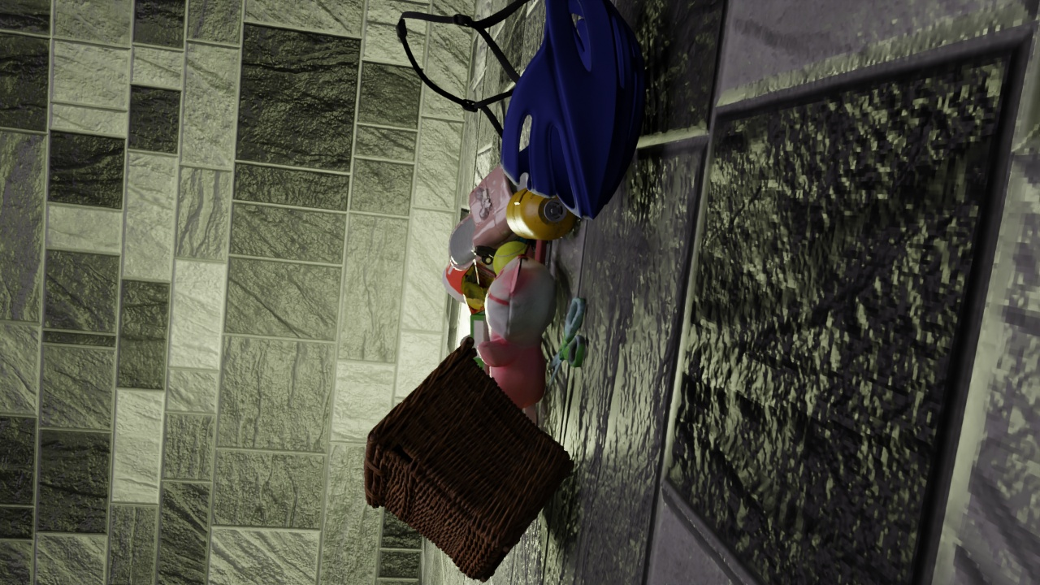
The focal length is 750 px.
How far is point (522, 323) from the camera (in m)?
0.904
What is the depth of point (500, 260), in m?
1.288
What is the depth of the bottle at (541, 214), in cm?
92.2
